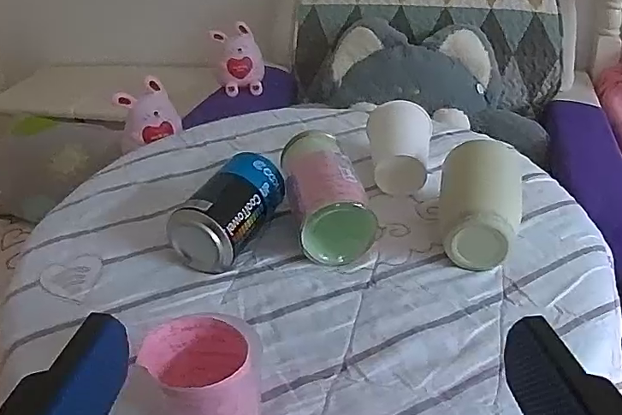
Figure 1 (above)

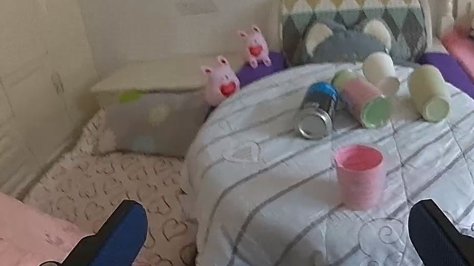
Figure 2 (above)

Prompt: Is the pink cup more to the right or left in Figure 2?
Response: Right

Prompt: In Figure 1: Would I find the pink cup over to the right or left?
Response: Left

